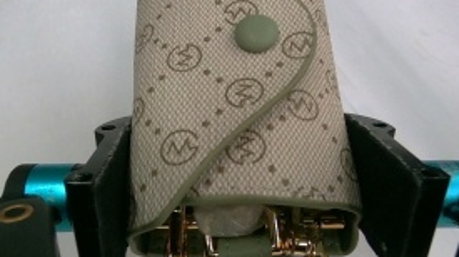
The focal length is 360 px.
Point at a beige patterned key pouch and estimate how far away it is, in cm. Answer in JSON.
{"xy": [239, 146], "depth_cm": 8.5}
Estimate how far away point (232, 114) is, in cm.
8.6
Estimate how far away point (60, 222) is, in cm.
8.0
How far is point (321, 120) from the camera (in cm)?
9.0
